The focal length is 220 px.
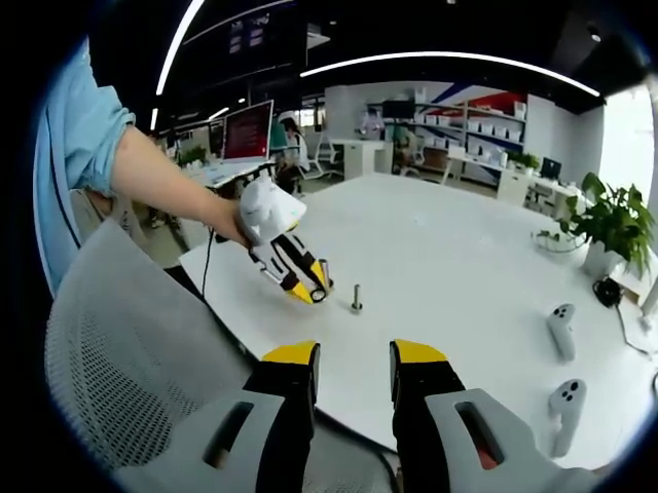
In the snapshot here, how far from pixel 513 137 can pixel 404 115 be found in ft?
8.707

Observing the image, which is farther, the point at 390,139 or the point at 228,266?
the point at 390,139

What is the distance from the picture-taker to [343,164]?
12.402 ft

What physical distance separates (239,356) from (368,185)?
953 millimetres

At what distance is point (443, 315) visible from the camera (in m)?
0.345

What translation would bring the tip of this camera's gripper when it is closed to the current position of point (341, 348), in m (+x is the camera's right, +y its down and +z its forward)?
(-0.019, 0.100, 0.172)

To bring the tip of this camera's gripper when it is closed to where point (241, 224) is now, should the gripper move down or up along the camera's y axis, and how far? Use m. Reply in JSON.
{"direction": "up", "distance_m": 0.084}

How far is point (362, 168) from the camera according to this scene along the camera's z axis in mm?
3550

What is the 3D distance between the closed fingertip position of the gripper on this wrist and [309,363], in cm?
5.3

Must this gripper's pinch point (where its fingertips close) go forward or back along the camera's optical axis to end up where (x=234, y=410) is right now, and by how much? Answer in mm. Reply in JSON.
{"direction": "back", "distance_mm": 80}

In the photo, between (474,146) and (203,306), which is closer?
(203,306)

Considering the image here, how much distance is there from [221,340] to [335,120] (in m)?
6.558

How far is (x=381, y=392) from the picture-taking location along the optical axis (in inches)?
9.23

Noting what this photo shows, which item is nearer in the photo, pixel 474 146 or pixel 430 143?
pixel 474 146

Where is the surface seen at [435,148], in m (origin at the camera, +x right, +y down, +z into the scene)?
(2.177, -2.395, 4.692)

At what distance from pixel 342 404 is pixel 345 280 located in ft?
0.829

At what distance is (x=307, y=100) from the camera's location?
546.0 centimetres

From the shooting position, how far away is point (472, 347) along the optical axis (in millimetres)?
279

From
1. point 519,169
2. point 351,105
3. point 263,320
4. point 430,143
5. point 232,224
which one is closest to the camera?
point 232,224

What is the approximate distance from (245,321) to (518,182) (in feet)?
9.991

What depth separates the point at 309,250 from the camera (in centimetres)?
54.1

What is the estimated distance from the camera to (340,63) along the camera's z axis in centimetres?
376.6

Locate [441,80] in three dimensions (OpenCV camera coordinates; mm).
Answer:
(2381, -4165, 3937)

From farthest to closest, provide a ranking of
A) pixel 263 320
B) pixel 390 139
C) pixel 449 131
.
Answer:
pixel 449 131
pixel 390 139
pixel 263 320

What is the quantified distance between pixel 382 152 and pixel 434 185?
315.3 cm

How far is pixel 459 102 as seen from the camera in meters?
3.959

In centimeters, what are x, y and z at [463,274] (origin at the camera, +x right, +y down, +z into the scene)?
(26.2, 6.7, 44.1)
